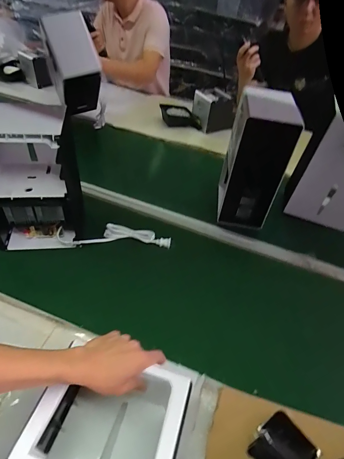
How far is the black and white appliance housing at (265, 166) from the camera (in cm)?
88.9
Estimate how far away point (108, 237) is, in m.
0.852
